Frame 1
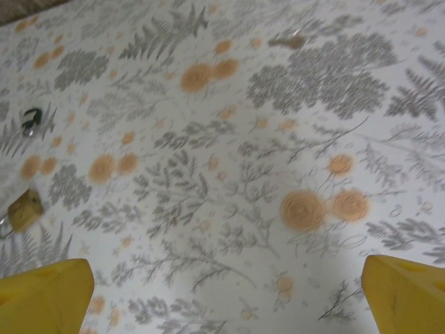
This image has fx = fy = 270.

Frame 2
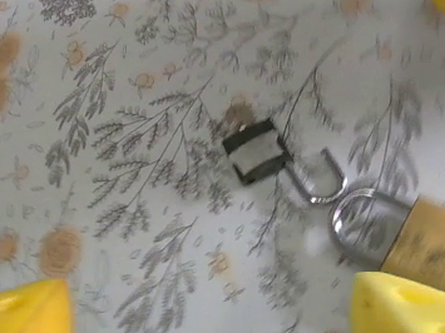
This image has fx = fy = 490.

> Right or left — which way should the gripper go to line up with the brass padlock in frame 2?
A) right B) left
A)
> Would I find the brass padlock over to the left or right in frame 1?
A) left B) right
A)
